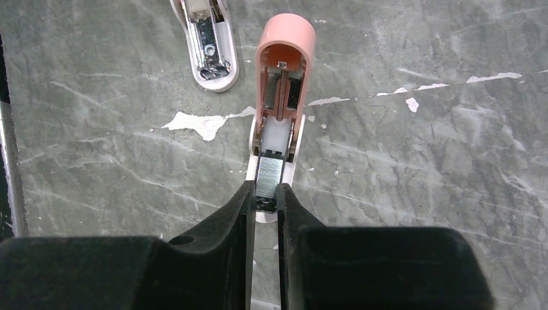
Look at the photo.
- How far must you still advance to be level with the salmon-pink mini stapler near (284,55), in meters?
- Approximately 0.019 meters.
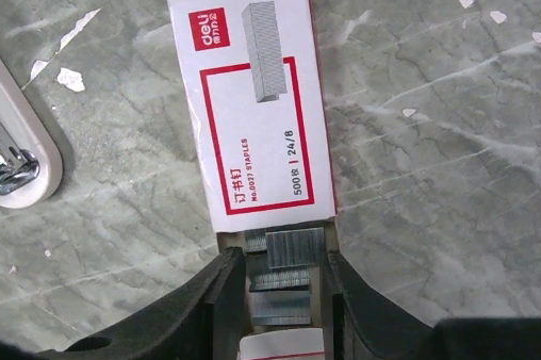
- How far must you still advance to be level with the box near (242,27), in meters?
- Approximately 0.033 meters.
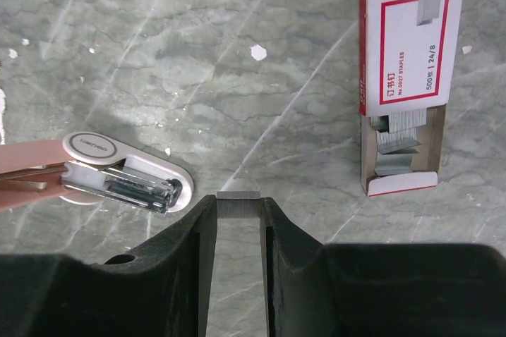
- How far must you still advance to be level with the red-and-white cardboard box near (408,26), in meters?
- Approximately 0.043 meters.
